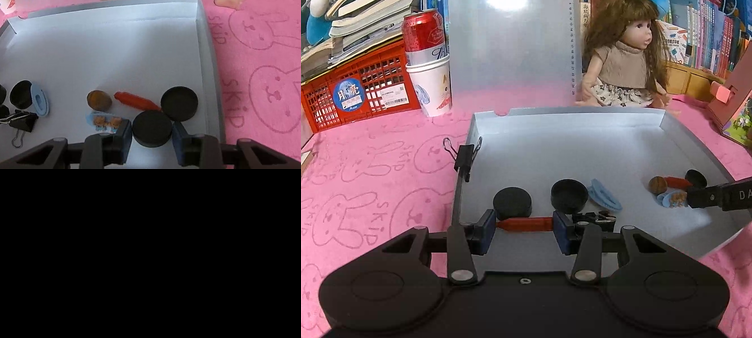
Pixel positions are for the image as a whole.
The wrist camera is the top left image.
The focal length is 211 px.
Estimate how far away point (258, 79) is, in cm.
20.2
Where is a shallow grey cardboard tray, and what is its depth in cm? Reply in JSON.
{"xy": [210, 53], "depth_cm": 18.9}
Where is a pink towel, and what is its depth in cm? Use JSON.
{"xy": [295, 93], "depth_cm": 18.6}
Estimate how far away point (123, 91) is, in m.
0.206
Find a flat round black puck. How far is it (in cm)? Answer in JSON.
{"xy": [152, 128], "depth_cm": 16.4}
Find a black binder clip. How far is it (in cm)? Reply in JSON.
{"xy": [23, 122], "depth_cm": 17.9}
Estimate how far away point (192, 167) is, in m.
0.155
